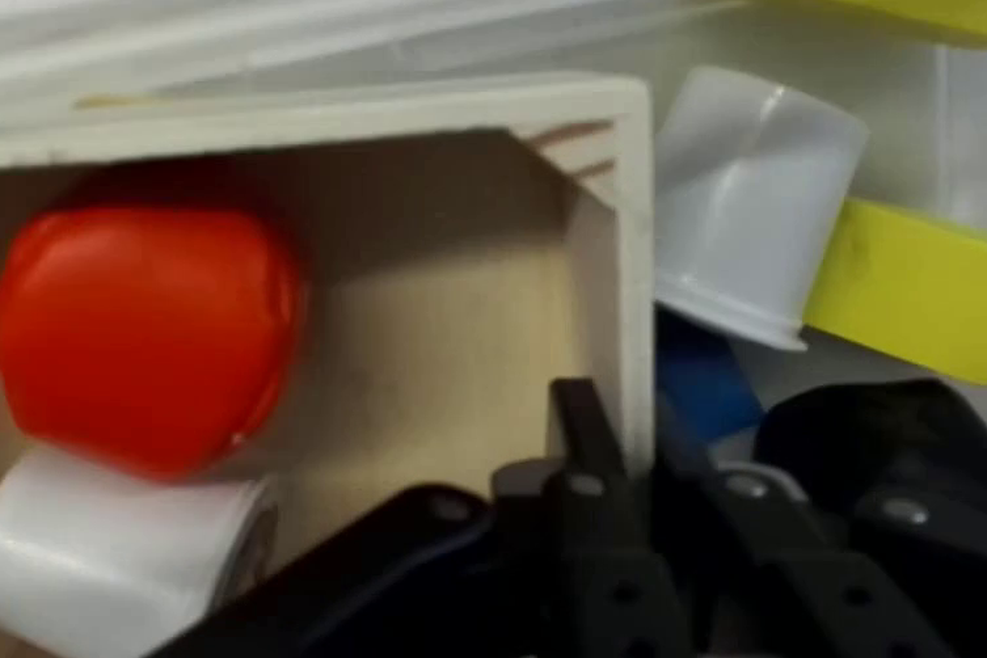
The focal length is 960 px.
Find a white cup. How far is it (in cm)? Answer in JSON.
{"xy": [759, 147], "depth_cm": 17.9}
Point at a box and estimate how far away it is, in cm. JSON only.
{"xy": [456, 190], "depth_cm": 19.0}
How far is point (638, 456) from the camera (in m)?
0.146
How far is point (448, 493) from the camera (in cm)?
12.2
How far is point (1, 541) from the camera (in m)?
0.170
